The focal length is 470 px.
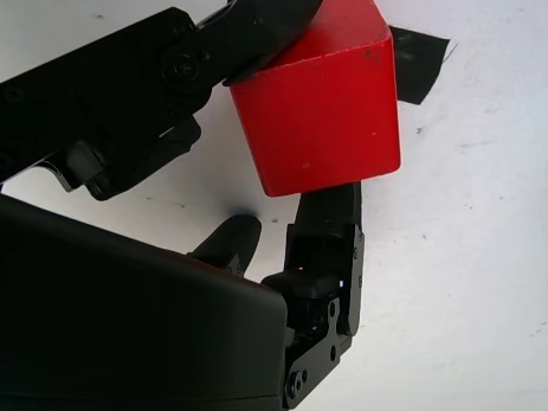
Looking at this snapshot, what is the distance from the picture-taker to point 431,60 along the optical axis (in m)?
0.184

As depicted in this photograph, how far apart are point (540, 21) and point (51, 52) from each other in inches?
7.26

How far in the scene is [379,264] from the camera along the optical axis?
10.86 inches

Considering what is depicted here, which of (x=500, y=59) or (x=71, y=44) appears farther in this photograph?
(x=500, y=59)

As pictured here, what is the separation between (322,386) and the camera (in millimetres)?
384

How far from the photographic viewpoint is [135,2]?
156 millimetres

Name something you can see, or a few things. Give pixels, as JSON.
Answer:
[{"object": "red block", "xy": [326, 100]}]

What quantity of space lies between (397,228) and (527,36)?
0.365ft

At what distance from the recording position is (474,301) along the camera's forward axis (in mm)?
312

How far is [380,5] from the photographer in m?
0.165

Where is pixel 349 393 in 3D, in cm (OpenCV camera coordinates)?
(6.2, 15.5, 39.8)

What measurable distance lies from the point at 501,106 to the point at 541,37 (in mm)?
32

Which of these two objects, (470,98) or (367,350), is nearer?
(470,98)

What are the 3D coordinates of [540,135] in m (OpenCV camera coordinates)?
(0.122, -0.032, 0.217)

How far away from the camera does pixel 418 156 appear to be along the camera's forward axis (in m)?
0.219

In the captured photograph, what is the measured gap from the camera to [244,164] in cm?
21.3

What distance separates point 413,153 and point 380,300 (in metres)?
0.119

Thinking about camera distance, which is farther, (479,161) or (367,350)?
(367,350)
